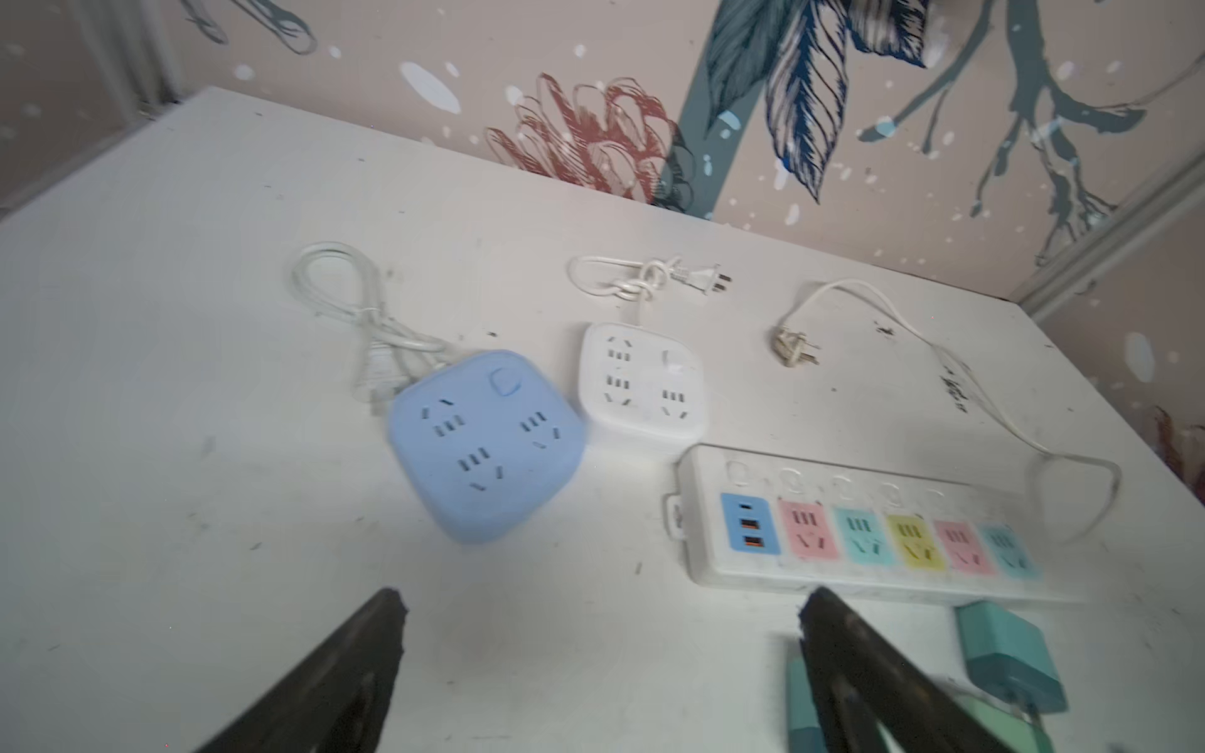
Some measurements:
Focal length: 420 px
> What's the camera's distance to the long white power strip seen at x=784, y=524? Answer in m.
0.265 m
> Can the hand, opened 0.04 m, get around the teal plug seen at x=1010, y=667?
No
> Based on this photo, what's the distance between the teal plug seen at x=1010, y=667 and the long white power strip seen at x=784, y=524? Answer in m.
0.153 m
